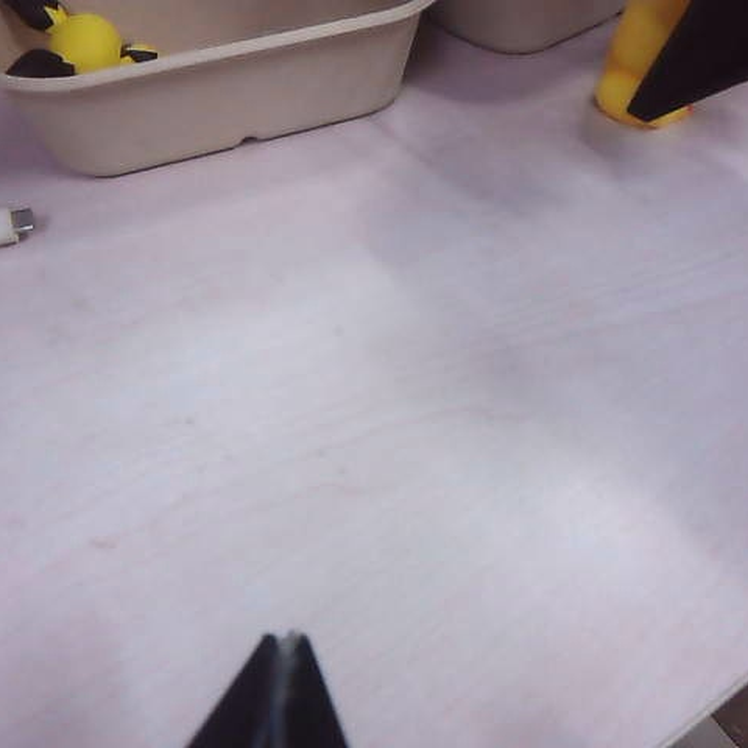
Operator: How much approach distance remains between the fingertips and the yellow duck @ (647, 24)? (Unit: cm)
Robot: about 24.2 cm
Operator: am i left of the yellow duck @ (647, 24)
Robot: yes
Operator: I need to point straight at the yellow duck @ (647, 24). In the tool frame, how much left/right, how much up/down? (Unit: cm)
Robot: 11.9 cm right, 6.5 cm up
